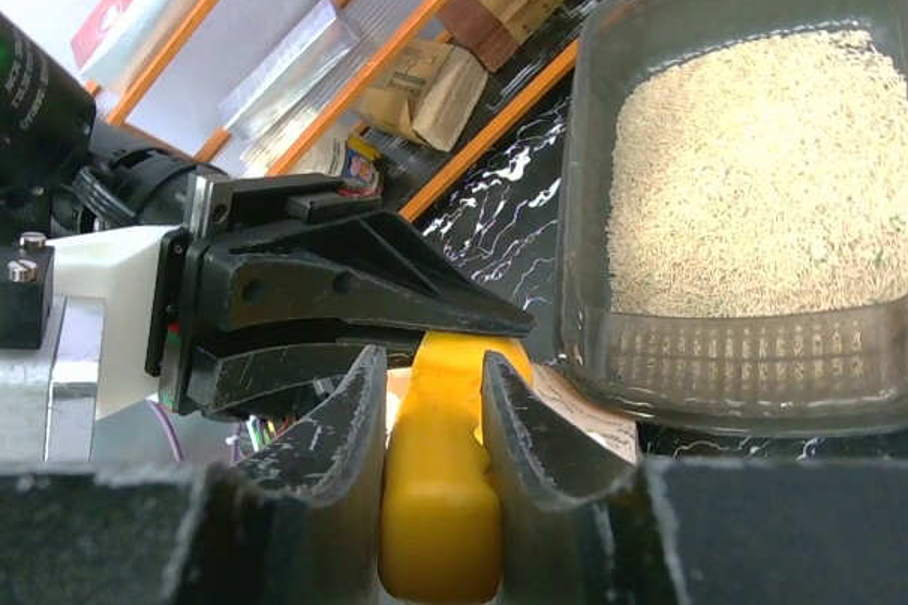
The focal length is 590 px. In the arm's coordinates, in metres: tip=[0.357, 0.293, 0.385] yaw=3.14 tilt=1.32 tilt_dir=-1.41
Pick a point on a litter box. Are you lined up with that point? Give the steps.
Litter box: pixel (827, 372)
Spot straight below the gripper: (702, 473)
Gap right in the picture ≈ 0.088 m
Gap up in the picture ≈ 0.049 m
Picture right, in the arm's axes = (cos(yaw), sin(yaw)) = (cos(3.14), sin(3.14)) = (-1.000, 0.002)
Picture up, in the arm's axes = (-sin(yaw), cos(yaw)) = (-0.002, -1.000)
Move = gap right · picture right + gap up · picture up = 0.088 · (-1.000, 0.002) + 0.049 · (-0.002, -1.000) = (-0.088, -0.049) m
Goal = tip + move = (0.357, 0.293) + (-0.088, -0.049) = (0.269, 0.244) m
Length of the move = √((-0.088)² + (-0.049)²) = 0.101 m
Lined up (within 0.02 m)? 0.101 ≥ 0.02, so no
